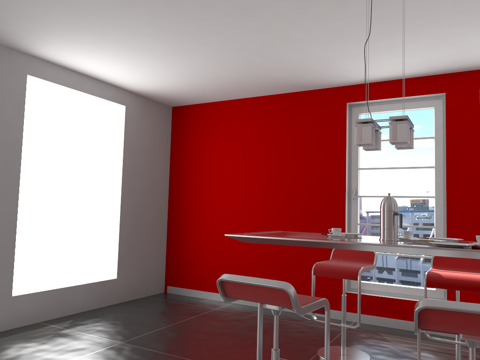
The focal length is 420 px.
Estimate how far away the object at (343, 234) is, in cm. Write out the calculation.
Edges: (328, 234), (361, 234)
Actual span ≈ 23.2 cm
Span in the image = 361 - 328 = 33 px
Distance = focal length × actual span / span in the image = 420 × 23.2 / 33 = 295.3 cm
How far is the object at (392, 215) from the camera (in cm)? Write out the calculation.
Edges: (389, 193), (389, 243)
Actual span ≈ 30.4 cm
Span in the image = 243 - 193 = 50 px
Distance = focal length × actual span / span in the image = 420 × 30.4 / 50 = 255.4 cm
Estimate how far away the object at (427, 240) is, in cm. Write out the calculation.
Edges: (407, 239), (453, 240)
Actual span ≈ 26.5 cm
Span in the image = √((453 - 407)² + (240 - 239)²) = 46 px
Distance = focal length × actual span / span in the image = 420 × 26.5 / 46 = 242.0 cm
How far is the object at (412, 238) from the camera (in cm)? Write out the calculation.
Edges: (398, 239), (417, 239)
Actual span ≈ 12.3 cm
Span in the image = 417 - 398 = 19 px
Distance = focal length × actual span / span in the image = 420 × 12.3 / 19 = 271.9 cm
